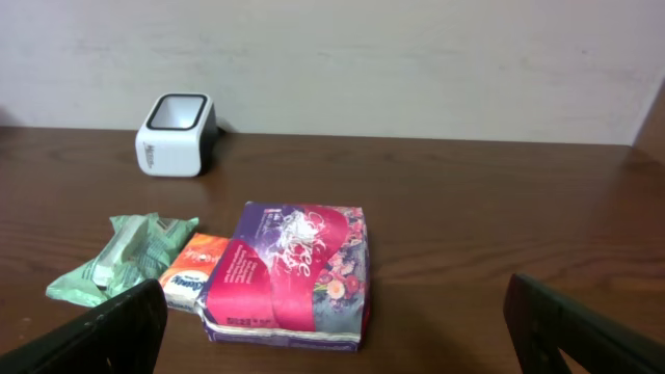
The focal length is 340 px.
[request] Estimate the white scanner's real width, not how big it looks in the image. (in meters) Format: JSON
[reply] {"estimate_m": 0.112}
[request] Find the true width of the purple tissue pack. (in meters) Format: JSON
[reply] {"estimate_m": 0.116}
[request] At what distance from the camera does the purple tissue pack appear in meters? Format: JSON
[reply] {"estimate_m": 0.244}
